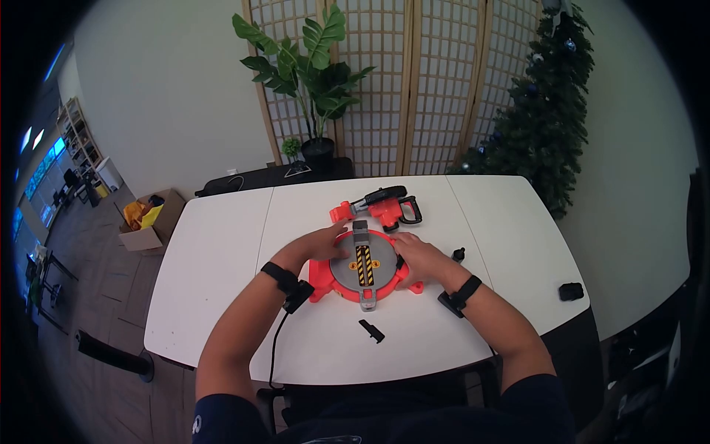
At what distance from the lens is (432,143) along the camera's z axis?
4.206ft

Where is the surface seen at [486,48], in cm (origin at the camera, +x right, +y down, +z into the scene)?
(69.0, -96.6, 80.3)

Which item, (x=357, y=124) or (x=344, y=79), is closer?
(x=344, y=79)

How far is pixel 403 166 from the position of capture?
1.396m

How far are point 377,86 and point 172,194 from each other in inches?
64.71

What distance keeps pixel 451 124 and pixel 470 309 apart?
1.184m

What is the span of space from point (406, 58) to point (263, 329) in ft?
3.969

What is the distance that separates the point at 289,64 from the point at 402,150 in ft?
2.690

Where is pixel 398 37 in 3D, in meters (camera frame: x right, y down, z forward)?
(0.182, -0.898, 0.793)

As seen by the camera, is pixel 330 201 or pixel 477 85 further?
pixel 477 85

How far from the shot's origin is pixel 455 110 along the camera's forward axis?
1.118 metres

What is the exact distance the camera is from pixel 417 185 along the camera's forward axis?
72.0cm

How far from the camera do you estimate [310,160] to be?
3.860 feet

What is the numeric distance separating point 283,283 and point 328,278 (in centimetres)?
13.8

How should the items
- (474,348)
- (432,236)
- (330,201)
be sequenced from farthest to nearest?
1. (330,201)
2. (432,236)
3. (474,348)

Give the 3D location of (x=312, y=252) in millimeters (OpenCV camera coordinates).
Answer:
(-87, 50, 413)

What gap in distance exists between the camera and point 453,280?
382 mm

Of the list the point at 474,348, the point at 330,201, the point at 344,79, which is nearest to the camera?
the point at 474,348

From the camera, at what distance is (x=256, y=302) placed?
0.312 metres

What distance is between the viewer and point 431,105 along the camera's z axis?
108.8 centimetres

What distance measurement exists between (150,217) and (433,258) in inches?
73.82

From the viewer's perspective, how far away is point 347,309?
1.550ft
